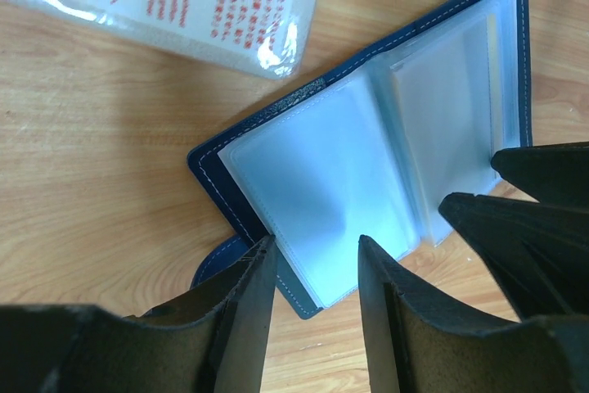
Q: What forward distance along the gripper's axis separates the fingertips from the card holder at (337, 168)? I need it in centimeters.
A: 2.3
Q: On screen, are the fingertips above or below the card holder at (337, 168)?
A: below
